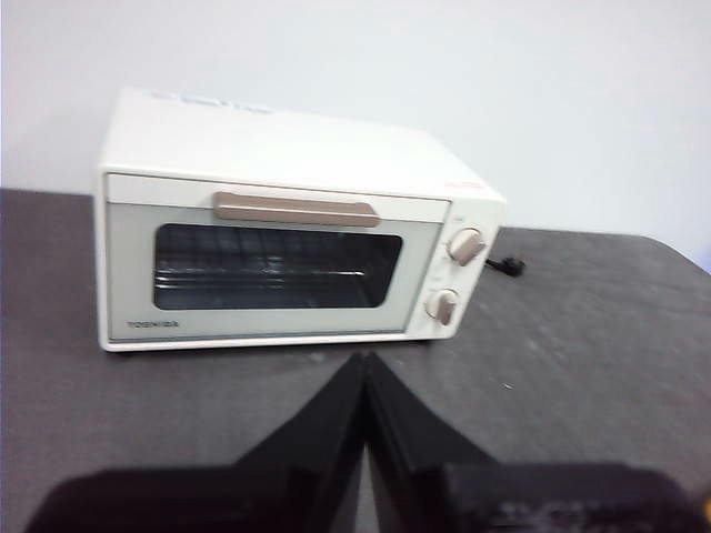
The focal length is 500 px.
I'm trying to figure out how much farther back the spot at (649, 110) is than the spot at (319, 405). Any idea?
The spot at (649, 110) is 82.0 centimetres farther back.
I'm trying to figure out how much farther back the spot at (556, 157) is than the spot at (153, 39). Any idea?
The spot at (556, 157) is 26.9 centimetres farther back.
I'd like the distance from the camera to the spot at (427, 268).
Roughly 51.2 centimetres from the viewpoint.
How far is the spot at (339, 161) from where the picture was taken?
Estimated at 47.5 centimetres.
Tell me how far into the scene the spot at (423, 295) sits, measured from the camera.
Roughly 53.0 centimetres.
